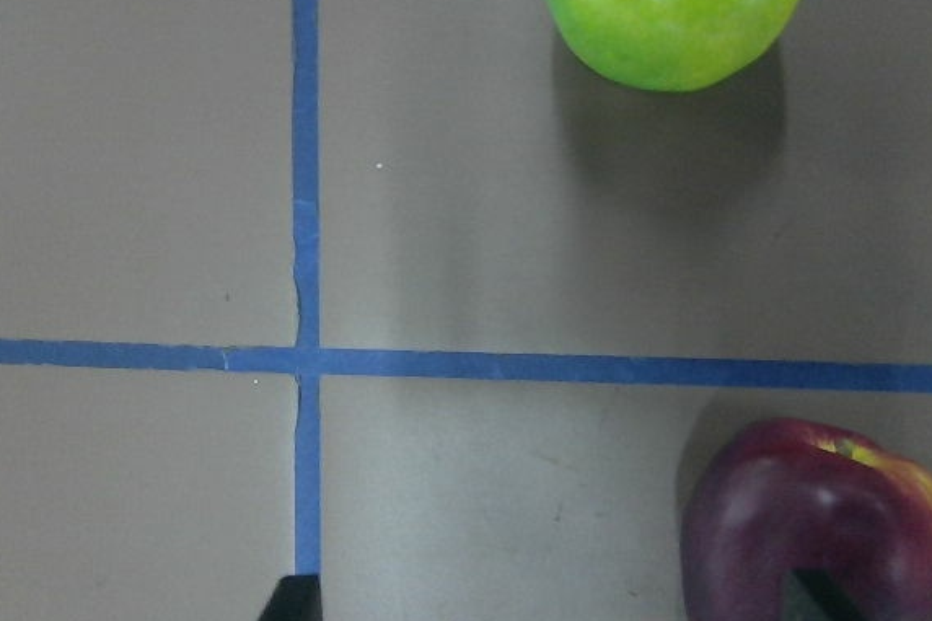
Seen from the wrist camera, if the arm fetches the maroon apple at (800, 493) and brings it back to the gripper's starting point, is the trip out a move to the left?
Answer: No
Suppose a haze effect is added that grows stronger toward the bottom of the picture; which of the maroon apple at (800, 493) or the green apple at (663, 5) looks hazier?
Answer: The maroon apple
